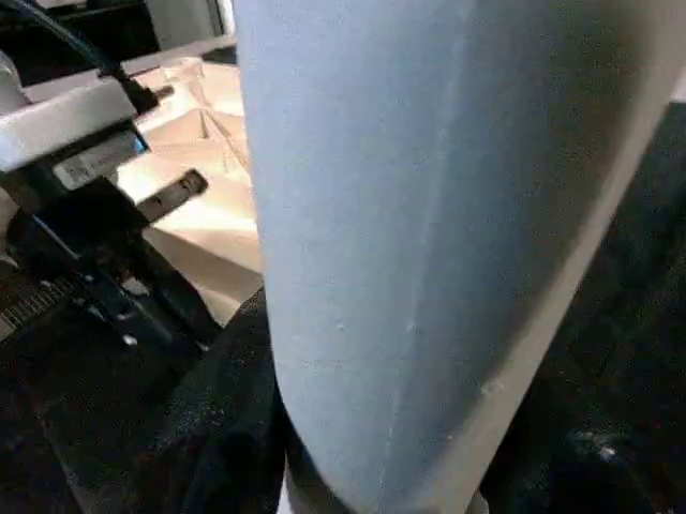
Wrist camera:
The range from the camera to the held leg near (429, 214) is 4 centimeters.
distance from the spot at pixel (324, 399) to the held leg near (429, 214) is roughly 3 centimeters
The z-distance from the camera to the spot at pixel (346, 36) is 4 centimeters.
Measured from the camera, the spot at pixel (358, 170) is 4 centimeters away.
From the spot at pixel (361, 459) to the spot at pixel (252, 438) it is 2 centimeters.
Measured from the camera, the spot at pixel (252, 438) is 6 centimeters away.
